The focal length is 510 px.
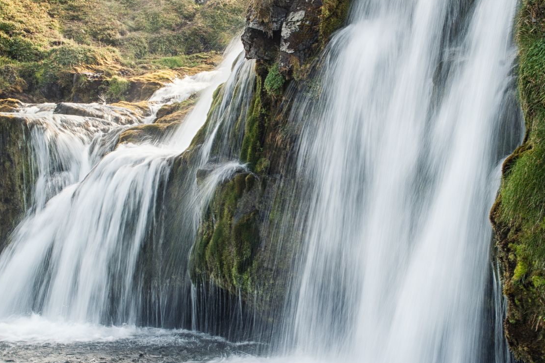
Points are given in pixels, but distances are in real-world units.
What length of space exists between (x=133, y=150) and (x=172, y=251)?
12.8ft

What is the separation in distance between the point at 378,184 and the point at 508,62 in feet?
7.65

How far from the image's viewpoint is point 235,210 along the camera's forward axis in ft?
29.1

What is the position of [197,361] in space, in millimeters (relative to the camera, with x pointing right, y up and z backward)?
(-1031, -2493, -7159)

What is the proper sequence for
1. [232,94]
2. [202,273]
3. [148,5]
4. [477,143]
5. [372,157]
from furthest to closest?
[148,5]
[232,94]
[202,273]
[372,157]
[477,143]

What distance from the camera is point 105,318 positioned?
9.63 m

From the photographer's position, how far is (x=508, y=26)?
621cm

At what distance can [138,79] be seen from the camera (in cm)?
2358

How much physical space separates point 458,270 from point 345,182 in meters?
2.56

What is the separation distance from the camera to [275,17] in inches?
365

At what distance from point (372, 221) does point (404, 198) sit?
0.65 m

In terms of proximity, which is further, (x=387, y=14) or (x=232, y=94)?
(x=232, y=94)

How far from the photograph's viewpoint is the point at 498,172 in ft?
18.2

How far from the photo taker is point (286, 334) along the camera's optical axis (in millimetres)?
7740

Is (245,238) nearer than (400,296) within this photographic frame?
No

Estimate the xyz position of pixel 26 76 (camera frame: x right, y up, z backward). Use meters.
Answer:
(-12.07, 5.14, -25.30)

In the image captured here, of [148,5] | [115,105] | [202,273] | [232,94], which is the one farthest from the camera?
[148,5]

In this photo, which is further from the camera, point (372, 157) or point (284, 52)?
point (284, 52)

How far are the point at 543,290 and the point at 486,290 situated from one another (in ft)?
3.04

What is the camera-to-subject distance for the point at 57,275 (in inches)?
412

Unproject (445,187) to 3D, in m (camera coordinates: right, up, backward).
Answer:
(2.08, -0.07, -6.09)

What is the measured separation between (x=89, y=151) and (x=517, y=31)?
11739mm

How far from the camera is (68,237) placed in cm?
1083
